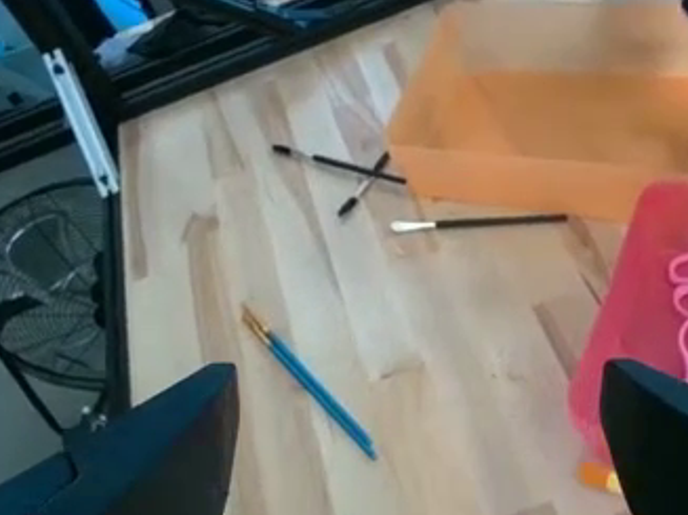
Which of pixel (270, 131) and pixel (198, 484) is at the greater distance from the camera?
pixel (270, 131)
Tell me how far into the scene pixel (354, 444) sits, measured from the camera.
0.476 m
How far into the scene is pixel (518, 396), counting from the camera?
0.462 m
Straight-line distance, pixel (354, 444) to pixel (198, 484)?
0.404 m
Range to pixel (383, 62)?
0.724 m
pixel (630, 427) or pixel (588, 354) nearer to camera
pixel (630, 427)
